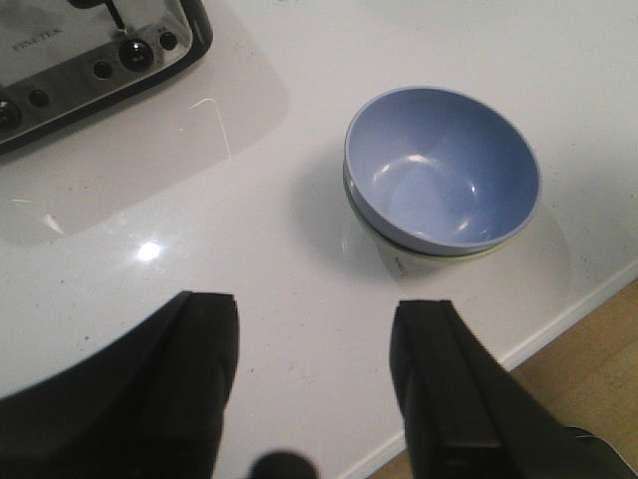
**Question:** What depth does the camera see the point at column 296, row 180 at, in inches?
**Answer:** 16.0

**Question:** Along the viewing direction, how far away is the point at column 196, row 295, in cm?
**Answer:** 11.4

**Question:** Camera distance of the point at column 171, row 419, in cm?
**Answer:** 7.9

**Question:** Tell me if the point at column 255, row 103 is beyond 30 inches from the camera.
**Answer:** no

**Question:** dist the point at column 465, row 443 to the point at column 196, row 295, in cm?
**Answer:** 6.6

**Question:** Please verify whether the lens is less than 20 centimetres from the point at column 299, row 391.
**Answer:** no

